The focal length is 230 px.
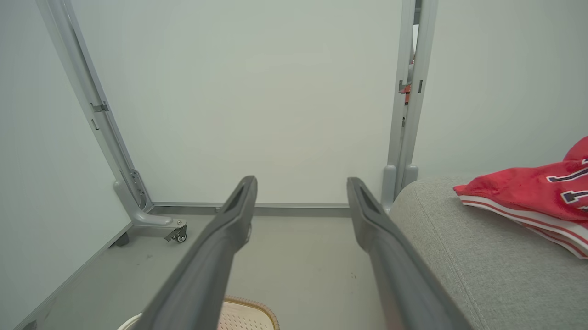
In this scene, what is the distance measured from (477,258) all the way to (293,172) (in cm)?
55.4

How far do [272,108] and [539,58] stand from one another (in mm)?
701

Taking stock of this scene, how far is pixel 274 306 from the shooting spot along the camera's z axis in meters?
0.558

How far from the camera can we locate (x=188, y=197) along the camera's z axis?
0.870m

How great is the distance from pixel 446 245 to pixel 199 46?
28.47 inches

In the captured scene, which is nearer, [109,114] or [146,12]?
[146,12]

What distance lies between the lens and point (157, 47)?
2.079 ft

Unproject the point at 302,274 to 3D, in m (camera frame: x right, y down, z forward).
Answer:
(0.025, 0.313, 0.635)

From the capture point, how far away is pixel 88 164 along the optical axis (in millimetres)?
641

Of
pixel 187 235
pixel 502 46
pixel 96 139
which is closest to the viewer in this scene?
pixel 502 46

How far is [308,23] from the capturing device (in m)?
0.570

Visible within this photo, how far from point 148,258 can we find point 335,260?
60.8cm

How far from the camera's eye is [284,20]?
1.877 feet

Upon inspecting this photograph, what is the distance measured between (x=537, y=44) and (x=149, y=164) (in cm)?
120.4

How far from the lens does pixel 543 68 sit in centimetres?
53.3

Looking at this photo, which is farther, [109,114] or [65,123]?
[109,114]

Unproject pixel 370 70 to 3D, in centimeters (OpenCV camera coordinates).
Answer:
(20.4, -25.1, 60.1)

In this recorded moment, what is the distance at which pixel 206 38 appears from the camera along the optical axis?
0.611m

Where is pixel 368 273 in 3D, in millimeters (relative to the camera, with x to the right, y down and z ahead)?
(205, 303, 620)

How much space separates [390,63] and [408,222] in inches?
16.55

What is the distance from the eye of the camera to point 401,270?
64 mm

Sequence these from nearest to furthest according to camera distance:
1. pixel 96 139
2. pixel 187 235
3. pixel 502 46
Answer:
1. pixel 502 46
2. pixel 96 139
3. pixel 187 235

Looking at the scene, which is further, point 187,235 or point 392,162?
point 187,235
